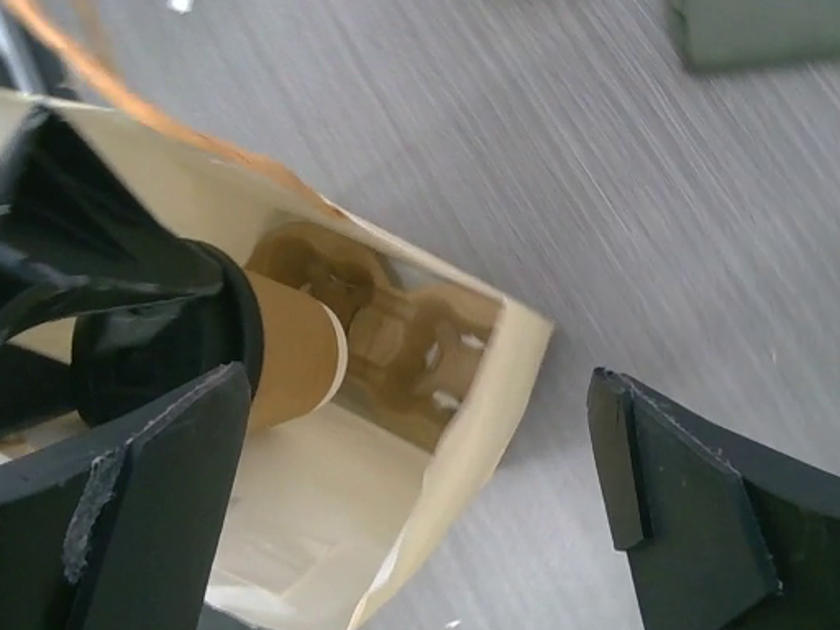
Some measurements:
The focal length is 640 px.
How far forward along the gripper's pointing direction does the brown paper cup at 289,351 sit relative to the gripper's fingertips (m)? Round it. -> roughly 0.08 metres
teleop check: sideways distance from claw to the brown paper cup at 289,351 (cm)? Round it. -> 6 centimetres left
